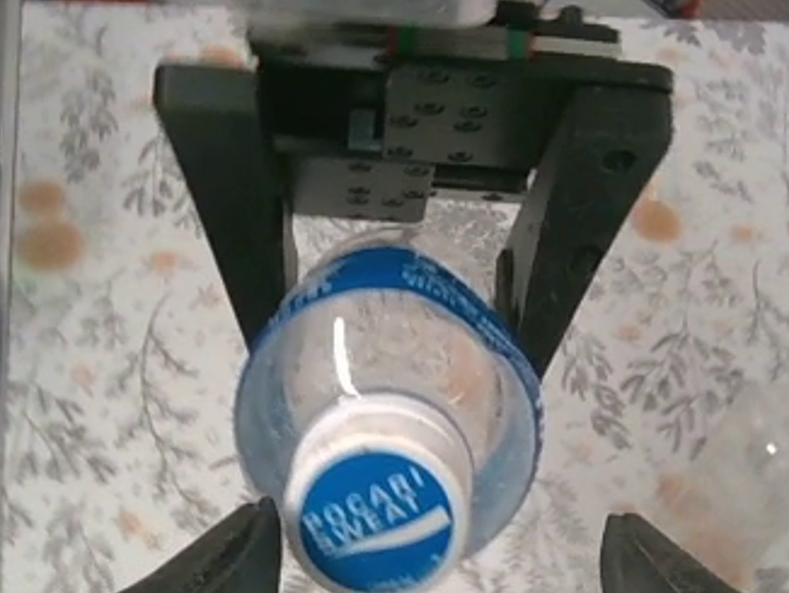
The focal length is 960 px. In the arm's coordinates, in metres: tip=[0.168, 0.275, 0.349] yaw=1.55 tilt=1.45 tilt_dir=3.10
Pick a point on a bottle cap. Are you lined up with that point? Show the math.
Bottle cap: pixel (381, 485)
Where the gripper would land if lowered straight down: (441, 532)
Error right in the picture ≈ -0.011 m
Error up in the picture ≈ 0.004 m
Picture right, in the arm's axes = (cos(yaw), sin(yaw)) = (cos(1.55), sin(1.55)) = (0.021, 1.000)
Picture up, in the arm's axes = (-sin(yaw), cos(yaw)) = (-1.000, 0.021)
Move = error right × picture right + error up × picture up = -0.011 × (0.021, 1.000) + 0.004 × (-1.000, 0.021) = (-0.004, -0.011) m
New position = tip + move = (0.168, 0.275) + (-0.004, -0.011) = (0.164, 0.264) m
Distance to move = √((-0.004)² + (-0.011)²) = 0.012 m
Lined up (within 0.02 m)? 0.012 < 0.02, so yes
